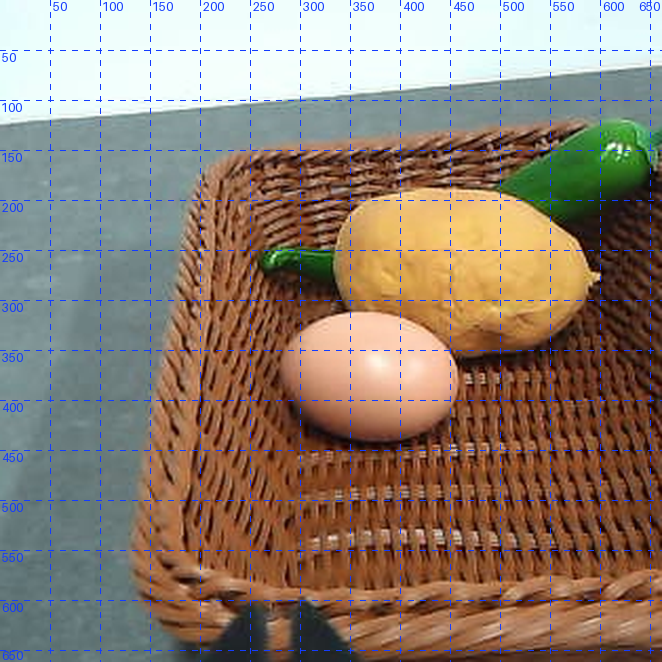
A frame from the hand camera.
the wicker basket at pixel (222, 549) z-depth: 10 inches
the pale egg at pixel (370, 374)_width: 2 inches
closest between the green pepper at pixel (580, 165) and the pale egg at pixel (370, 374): the pale egg
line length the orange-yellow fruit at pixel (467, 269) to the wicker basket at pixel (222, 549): 6 inches
